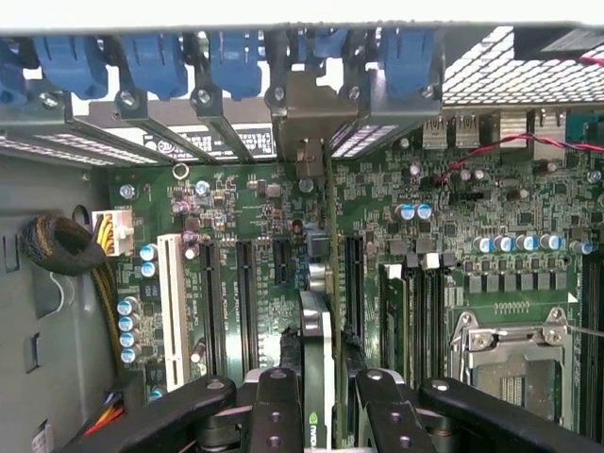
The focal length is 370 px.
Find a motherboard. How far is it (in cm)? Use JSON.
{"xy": [445, 266], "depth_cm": 20.0}
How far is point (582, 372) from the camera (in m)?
0.225
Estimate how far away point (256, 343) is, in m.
0.215
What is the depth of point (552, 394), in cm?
22.4
